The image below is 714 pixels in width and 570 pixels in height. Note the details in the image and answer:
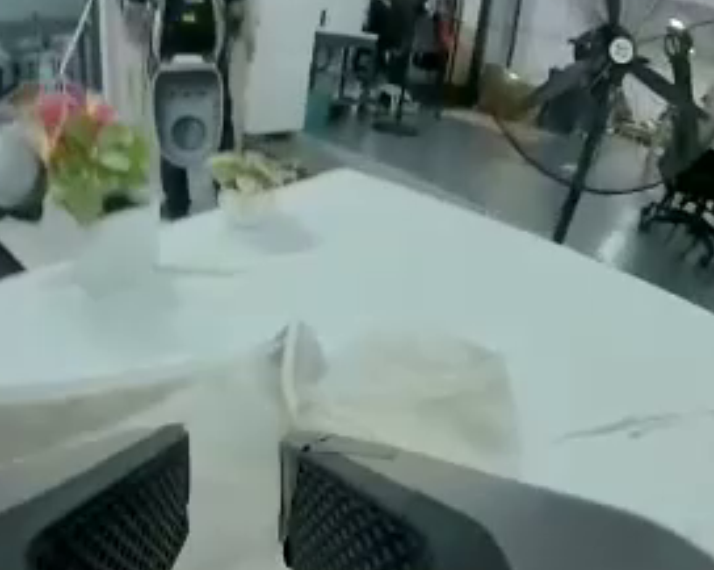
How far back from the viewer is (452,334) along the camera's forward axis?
0.317 m

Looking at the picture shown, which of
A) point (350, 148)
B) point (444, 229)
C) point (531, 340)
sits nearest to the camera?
point (531, 340)

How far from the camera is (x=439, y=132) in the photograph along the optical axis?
3.727 meters

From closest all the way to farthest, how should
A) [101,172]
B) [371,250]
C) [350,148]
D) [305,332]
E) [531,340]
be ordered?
[101,172]
[305,332]
[531,340]
[371,250]
[350,148]

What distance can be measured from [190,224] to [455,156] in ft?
9.845

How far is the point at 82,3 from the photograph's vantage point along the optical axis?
1.911m

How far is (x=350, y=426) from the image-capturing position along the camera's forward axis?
0.225m

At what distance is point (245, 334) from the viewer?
268 mm

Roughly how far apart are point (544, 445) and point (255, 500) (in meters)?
0.174

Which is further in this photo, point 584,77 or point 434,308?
point 584,77

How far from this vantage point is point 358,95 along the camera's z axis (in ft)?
11.728

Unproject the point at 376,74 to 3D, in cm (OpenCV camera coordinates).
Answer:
(27.4, -203.1, 364.9)

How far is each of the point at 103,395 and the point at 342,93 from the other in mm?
3756

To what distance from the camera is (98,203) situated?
0.223 meters

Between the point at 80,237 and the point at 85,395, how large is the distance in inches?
4.50

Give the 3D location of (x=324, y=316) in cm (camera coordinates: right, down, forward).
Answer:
(-2.4, 2.4, 30.4)

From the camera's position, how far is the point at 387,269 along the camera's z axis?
383mm

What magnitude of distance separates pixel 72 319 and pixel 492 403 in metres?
0.292

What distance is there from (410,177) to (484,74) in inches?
150.90

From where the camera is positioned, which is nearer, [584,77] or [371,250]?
[371,250]

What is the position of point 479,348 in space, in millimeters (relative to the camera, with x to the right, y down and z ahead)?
(93, 48, 310)

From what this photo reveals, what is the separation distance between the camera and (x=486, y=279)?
40.5cm

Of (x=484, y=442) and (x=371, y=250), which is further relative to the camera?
(x=371, y=250)
